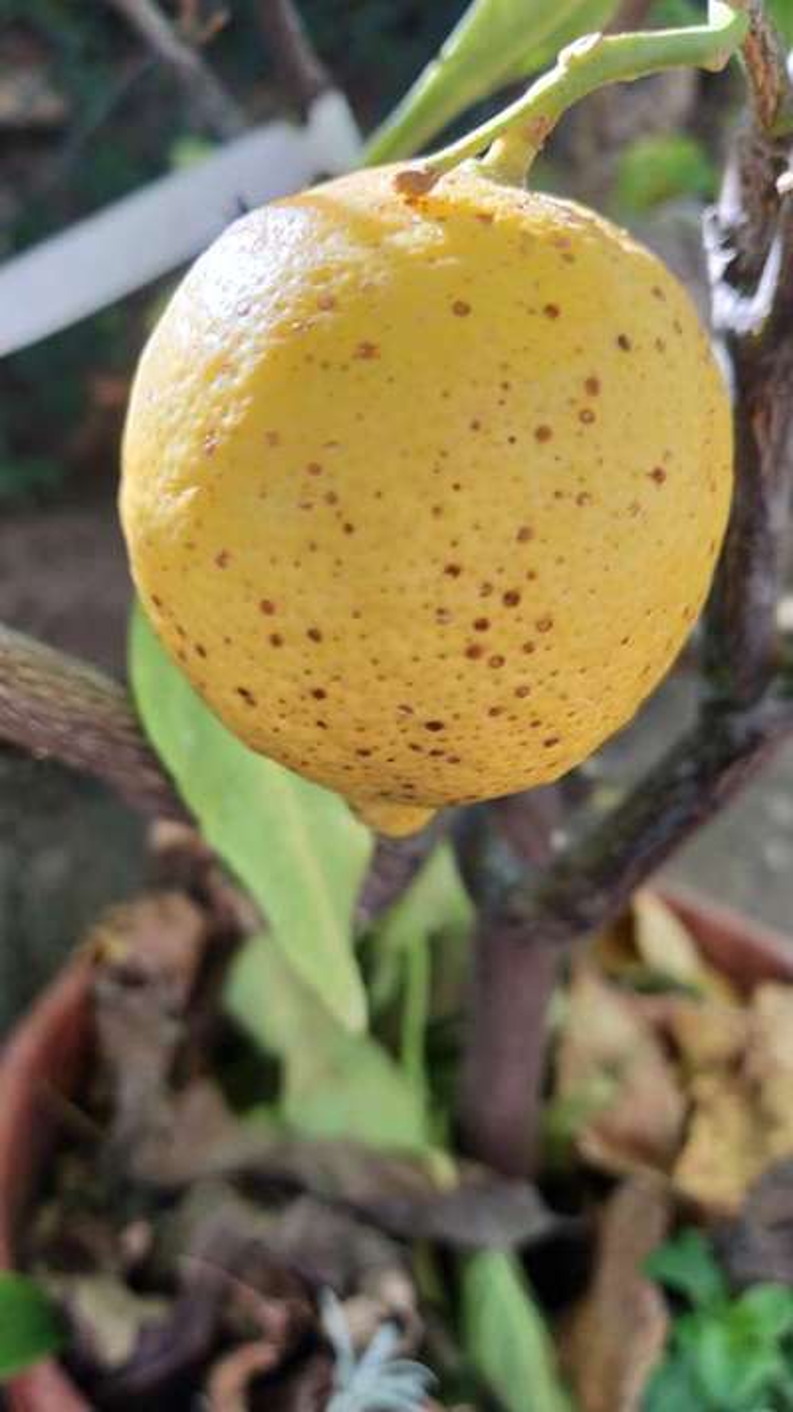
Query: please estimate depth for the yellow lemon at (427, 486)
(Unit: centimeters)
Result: 25.4 centimeters
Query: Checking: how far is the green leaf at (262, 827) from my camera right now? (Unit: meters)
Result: 0.369 meters
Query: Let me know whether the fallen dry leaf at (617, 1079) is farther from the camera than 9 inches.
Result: Yes
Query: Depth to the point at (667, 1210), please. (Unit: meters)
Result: 0.447 meters
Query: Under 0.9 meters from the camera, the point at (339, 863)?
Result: Yes
